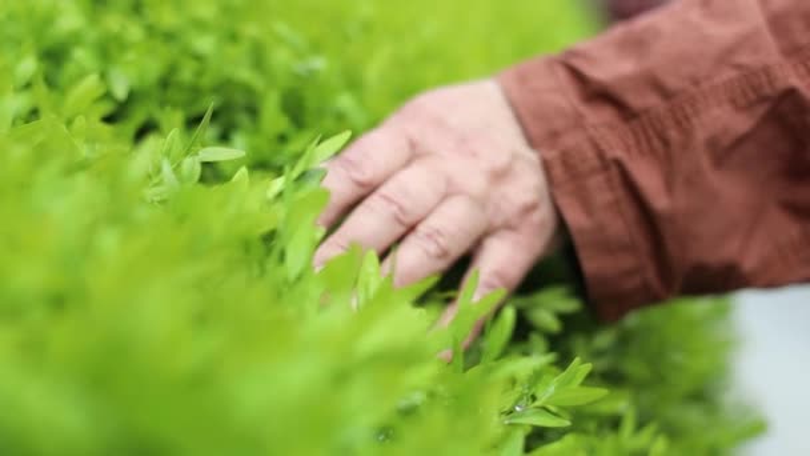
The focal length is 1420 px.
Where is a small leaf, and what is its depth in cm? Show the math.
Position in the image: (537, 419)
Opposite edges: (508, 416), (570, 422)
Apparent size = √((570 − 508)² + (422 − 416)²) = 62 px
True size ≈ 3.0 cm
Distance = focal length × true size ÷ apparent size = 1420 × 3.0 ÷ 62 = 68.7 cm
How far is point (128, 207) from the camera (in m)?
0.576
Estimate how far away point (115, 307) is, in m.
0.496
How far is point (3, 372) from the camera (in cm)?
48.6
